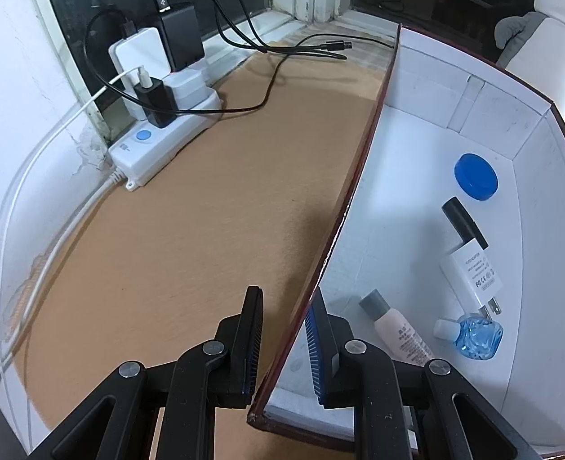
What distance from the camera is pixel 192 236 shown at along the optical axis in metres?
0.206

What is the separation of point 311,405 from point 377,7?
1.942ft

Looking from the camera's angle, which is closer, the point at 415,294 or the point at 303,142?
the point at 415,294

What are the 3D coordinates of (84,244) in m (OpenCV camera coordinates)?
(-0.176, 0.014, 0.201)

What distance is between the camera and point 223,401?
6.5cm

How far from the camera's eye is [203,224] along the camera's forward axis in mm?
211

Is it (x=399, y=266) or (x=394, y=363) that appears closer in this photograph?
(x=394, y=363)

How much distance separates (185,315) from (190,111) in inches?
6.98

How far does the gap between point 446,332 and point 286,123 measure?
9.19 inches

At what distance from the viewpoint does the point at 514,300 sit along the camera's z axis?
17.1 centimetres

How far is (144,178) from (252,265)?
0.127m

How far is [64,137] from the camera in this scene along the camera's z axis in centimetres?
17.0

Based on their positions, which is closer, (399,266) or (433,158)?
(399,266)

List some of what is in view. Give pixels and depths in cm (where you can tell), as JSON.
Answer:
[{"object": "box", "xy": [360, 176]}, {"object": "tan worktop", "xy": [180, 239], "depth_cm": 20.5}]

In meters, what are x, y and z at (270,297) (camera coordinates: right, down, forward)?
(-0.008, 0.046, 0.184)

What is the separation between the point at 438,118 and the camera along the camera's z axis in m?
0.258

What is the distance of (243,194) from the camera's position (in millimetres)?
223

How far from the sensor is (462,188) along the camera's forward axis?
0.732 feet
